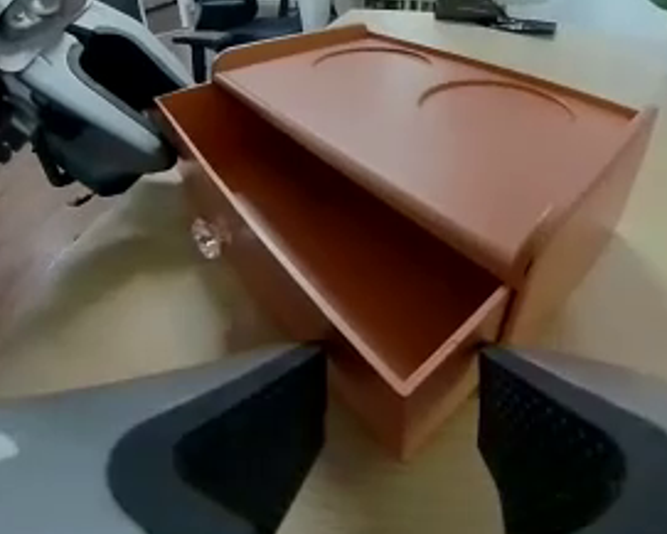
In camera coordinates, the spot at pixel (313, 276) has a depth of 18 centimeters.
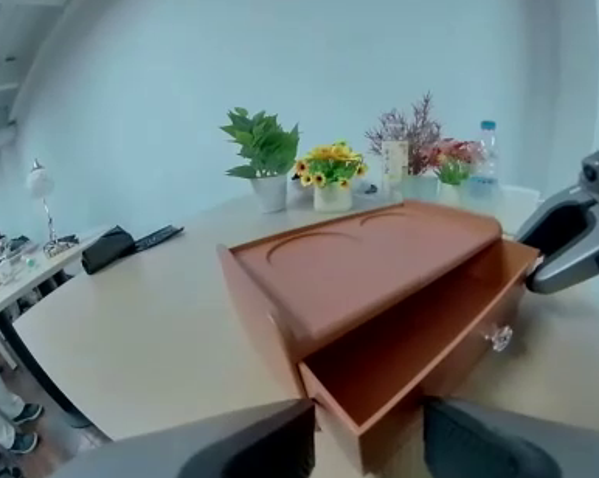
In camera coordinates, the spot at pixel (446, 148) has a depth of 46 centimeters.
